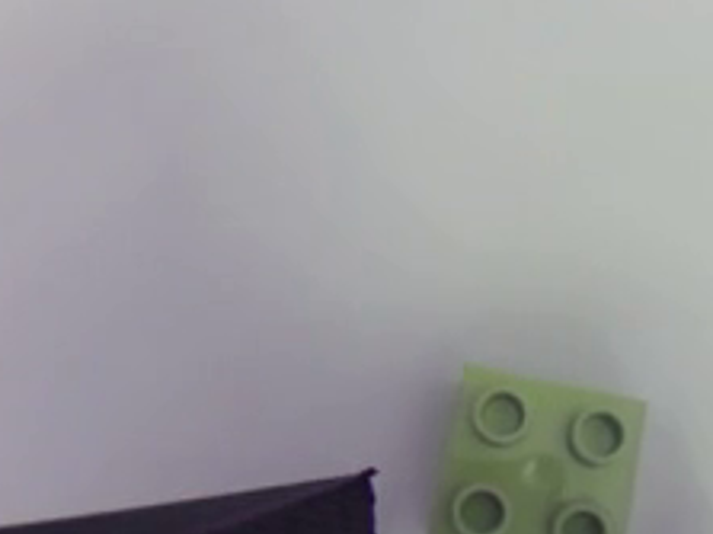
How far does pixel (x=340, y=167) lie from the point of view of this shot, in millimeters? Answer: ~156 millimeters.
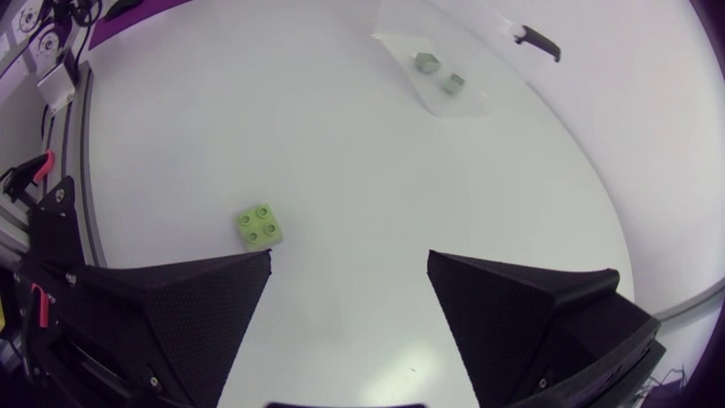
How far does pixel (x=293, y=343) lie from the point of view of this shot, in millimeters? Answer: ~179 millimeters.
